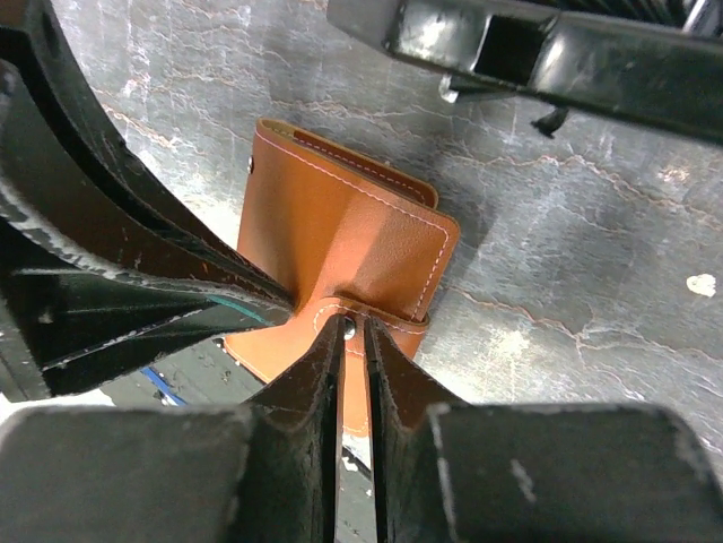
(1) Tell me the distance from the camera to the brown card holder at pixel (347, 231). In inches, please. Roughly is fine. Format: JSON
Solution: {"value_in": 6}
